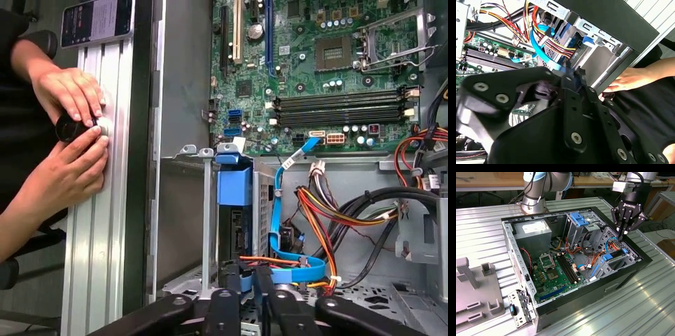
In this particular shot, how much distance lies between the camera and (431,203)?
0.691 ft

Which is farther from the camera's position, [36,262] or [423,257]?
[36,262]

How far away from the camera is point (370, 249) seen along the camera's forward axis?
0.312 metres

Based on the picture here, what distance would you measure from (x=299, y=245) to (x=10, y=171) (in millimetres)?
551

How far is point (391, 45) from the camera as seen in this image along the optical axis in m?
0.306

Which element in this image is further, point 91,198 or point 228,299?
point 91,198

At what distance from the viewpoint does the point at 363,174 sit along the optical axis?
1.042 ft

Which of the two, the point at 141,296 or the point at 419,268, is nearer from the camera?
the point at 141,296

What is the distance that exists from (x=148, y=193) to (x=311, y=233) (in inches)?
8.29

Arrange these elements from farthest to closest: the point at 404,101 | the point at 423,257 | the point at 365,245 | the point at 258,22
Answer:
1. the point at 258,22
2. the point at 365,245
3. the point at 404,101
4. the point at 423,257

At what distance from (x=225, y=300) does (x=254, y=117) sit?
280mm

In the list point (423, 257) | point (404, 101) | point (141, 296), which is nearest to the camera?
point (141, 296)

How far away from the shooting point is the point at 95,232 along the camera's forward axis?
457 millimetres

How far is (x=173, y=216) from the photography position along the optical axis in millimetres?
287

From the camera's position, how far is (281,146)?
0.343m

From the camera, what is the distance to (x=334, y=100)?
0.320 meters

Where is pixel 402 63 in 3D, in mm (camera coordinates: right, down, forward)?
(189, -114, 290)

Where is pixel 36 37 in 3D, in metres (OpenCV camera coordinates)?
(-0.465, -0.333, 0.681)

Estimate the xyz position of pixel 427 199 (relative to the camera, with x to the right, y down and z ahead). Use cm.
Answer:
(15.8, 2.2, 21.3)

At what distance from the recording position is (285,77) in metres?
0.347

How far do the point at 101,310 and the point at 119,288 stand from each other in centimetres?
5.2

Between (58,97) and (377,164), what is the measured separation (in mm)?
453

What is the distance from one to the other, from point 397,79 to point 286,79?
0.122 metres
